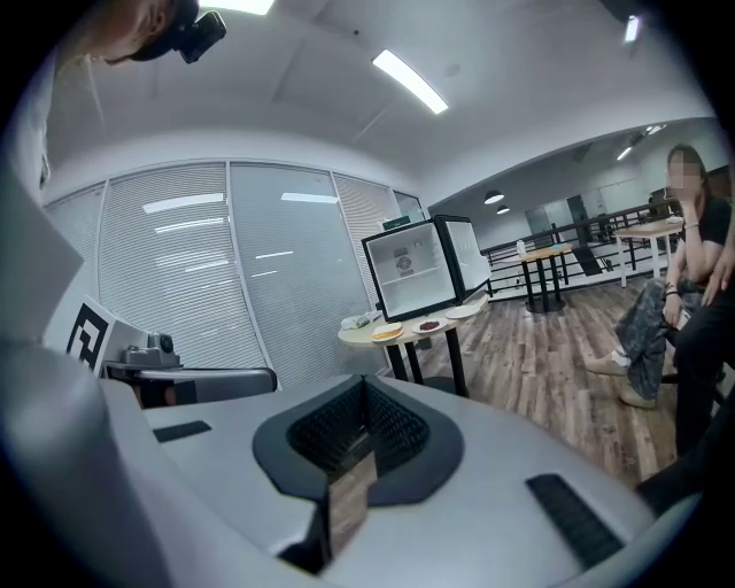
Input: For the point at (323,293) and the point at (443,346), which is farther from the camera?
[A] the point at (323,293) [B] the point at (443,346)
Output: [B] the point at (443,346)
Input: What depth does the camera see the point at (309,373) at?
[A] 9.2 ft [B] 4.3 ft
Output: [B] 4.3 ft
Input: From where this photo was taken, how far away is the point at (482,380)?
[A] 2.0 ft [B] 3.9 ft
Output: [B] 3.9 ft
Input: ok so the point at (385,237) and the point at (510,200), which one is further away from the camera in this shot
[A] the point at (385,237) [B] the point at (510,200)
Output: [B] the point at (510,200)
